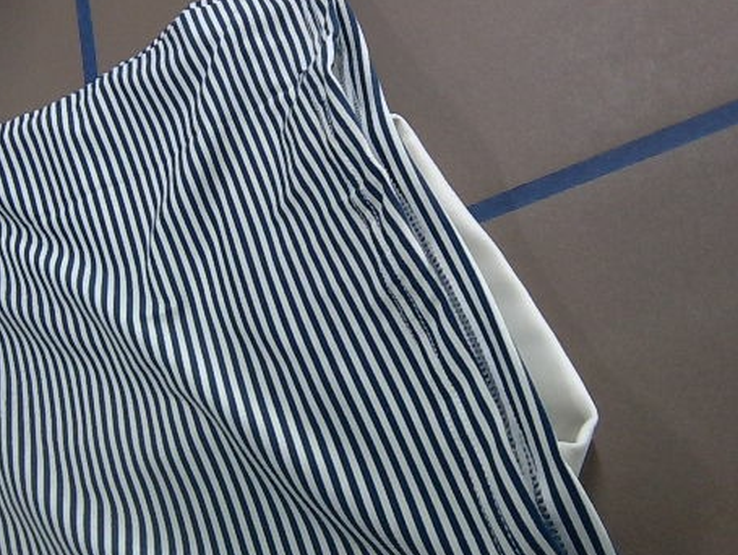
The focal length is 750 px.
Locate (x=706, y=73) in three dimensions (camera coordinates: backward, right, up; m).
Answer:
(-0.317, 0.137, 0.083)

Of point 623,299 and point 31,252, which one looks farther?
point 31,252

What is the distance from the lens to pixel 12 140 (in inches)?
17.17

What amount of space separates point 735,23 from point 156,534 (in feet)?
1.070

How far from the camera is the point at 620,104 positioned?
32.6 cm

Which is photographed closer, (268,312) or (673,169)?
(673,169)

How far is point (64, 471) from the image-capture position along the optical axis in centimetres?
34.8

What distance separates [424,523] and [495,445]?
0.040m

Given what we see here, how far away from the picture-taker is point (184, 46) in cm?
41.3

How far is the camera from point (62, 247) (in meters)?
0.399

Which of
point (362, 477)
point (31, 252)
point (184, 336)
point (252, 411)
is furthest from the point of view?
point (31, 252)

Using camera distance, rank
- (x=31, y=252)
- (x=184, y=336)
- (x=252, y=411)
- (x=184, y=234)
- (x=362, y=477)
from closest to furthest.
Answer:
(x=362, y=477), (x=252, y=411), (x=184, y=336), (x=184, y=234), (x=31, y=252)

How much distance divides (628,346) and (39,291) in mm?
293

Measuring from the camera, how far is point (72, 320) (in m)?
0.378

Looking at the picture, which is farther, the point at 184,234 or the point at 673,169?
the point at 184,234

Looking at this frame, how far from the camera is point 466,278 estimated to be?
307 mm

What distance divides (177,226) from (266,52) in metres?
0.104

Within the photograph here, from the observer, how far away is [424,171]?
0.335 metres

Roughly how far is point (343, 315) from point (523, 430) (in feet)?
0.306

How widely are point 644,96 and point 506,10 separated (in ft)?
0.266

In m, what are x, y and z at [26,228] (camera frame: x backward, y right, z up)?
(-0.413, -0.192, 0.028)

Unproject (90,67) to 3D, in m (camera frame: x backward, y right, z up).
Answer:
(-0.454, -0.170, 0.128)

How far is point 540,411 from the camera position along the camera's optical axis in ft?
0.902
